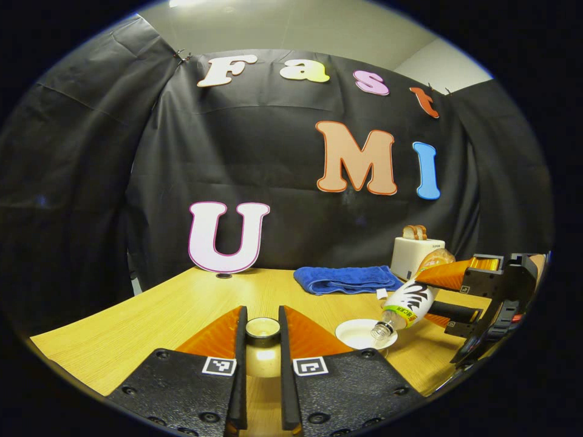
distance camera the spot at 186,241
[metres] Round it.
About 0.66 metres from the camera.
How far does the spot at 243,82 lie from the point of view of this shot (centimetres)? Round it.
Close to 71 centimetres.
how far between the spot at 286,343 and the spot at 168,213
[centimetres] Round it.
My estimate is 70 centimetres.
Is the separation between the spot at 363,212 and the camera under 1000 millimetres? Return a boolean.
true
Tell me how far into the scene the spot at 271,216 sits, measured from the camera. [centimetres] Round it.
Close to 72 centimetres.
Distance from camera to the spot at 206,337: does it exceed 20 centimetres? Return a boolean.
false
